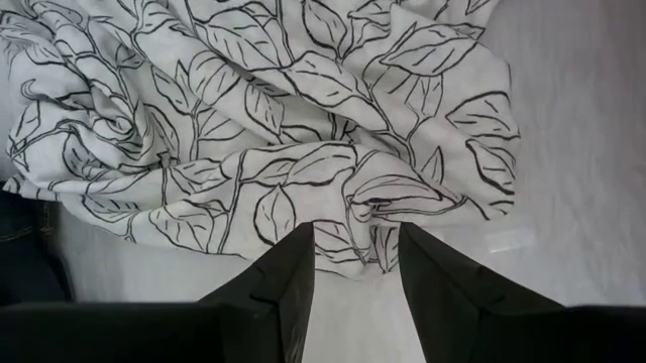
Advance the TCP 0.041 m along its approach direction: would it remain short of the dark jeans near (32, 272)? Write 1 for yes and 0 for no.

1

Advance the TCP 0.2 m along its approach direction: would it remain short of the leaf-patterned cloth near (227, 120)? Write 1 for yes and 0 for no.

0

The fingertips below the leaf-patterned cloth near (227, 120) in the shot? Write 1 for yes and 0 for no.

1.

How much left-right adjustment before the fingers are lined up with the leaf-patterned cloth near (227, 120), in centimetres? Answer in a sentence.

The lateral offset of the leaf-patterned cloth near (227, 120) from the gripper fingertips is 7.8 cm to the left.

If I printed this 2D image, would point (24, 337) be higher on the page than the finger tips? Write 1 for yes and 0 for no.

0.

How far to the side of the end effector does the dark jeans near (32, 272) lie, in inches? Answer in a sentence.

Compared with the fingertips, the dark jeans near (32, 272) sits off to the side by 8.7 in to the left.

